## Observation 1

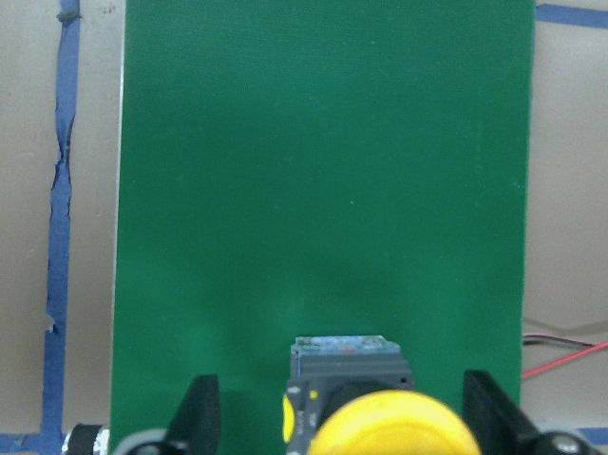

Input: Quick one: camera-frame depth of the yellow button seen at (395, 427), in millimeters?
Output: 101 mm
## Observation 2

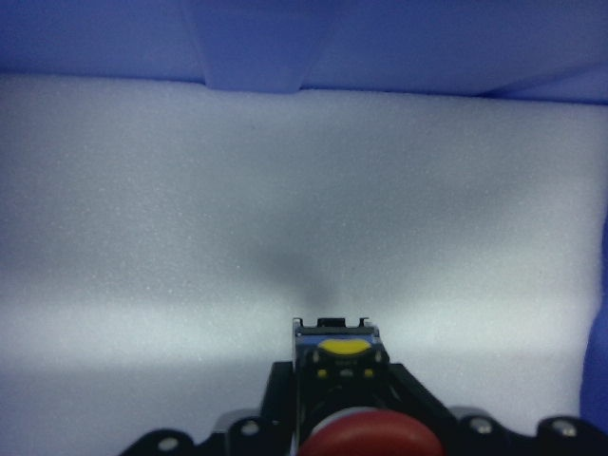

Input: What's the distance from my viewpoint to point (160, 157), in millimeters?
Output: 166 mm
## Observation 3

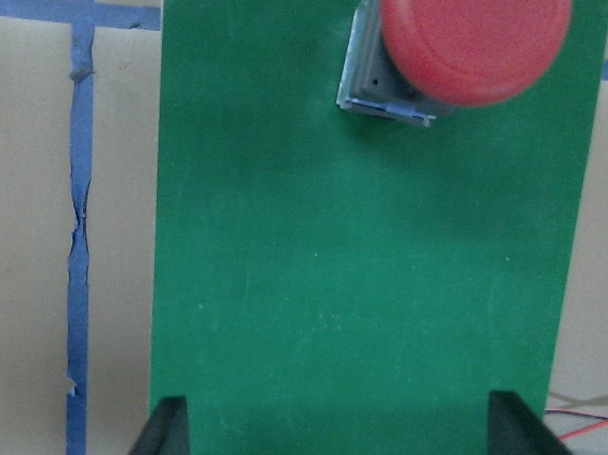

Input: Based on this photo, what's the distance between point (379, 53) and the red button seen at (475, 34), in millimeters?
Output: 27 mm
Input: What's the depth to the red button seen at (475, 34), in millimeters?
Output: 116 mm
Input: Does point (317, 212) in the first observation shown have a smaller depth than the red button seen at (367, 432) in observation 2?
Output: No
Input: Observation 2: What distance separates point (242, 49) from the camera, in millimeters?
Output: 128 mm
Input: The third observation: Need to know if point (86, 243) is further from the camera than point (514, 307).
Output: Yes
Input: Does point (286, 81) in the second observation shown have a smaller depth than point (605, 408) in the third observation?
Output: Yes
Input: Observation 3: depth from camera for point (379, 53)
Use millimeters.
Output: 135 mm
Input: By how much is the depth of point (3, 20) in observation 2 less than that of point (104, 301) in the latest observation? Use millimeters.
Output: 129 mm
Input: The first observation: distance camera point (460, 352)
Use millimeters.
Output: 165 mm
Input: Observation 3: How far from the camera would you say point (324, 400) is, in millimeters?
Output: 183 mm
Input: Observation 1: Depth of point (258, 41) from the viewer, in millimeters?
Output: 155 mm
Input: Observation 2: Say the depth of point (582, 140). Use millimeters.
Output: 187 mm
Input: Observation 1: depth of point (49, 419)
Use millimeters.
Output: 218 mm
